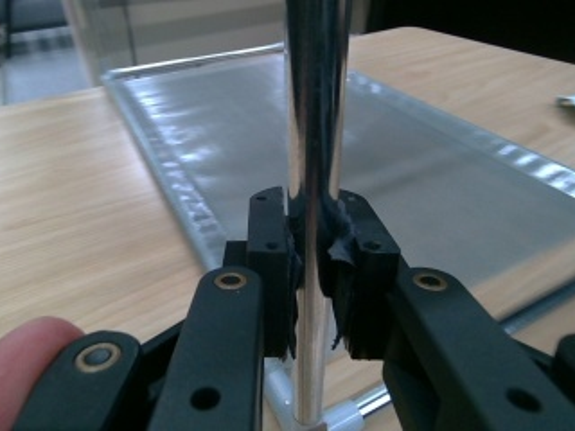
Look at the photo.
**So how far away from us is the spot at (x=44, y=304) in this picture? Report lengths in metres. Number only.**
0.197

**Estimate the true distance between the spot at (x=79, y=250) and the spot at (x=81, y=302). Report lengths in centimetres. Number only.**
4.3

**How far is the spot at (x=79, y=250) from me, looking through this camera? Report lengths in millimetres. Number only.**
229

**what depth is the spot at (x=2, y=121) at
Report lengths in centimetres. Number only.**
37.6

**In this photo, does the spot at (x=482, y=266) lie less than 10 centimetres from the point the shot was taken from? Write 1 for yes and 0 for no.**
0

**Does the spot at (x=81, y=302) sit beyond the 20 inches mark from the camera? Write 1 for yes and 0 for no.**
0

